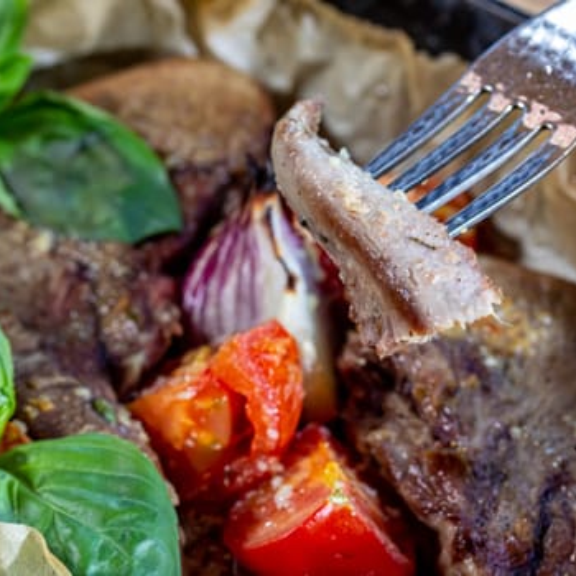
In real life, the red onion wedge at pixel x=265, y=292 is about 55 mm long.
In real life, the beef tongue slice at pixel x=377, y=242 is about 54 mm long.
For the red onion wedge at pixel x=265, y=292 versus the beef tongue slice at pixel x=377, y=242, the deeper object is the red onion wedge.
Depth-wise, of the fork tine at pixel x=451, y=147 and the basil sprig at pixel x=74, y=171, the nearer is the fork tine.
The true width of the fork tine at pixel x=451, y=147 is 5 mm.
